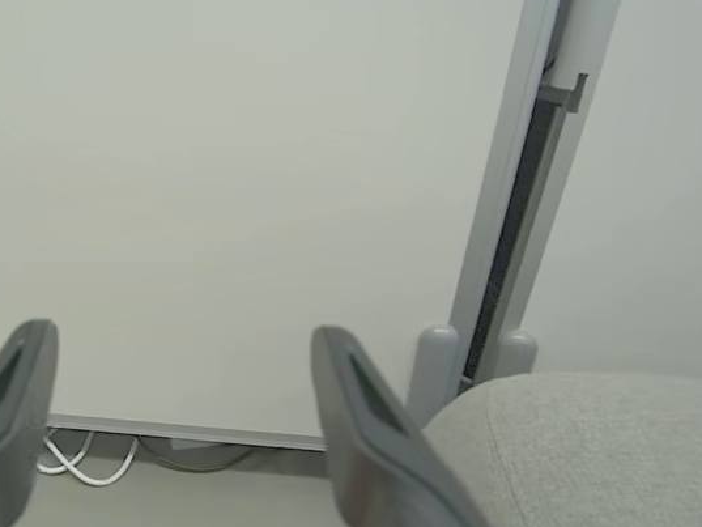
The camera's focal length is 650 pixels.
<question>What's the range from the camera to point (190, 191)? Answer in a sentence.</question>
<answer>The distance from the camera to point (190, 191) is 0.635m.</answer>
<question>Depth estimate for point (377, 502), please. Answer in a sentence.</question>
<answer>The depth of point (377, 502) is 0.080m.</answer>
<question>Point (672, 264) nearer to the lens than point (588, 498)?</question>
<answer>No</answer>
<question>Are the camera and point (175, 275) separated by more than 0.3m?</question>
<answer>Yes</answer>
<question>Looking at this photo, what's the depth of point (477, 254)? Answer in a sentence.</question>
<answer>Relative to the camera, point (477, 254) sits at a depth of 0.704m.</answer>
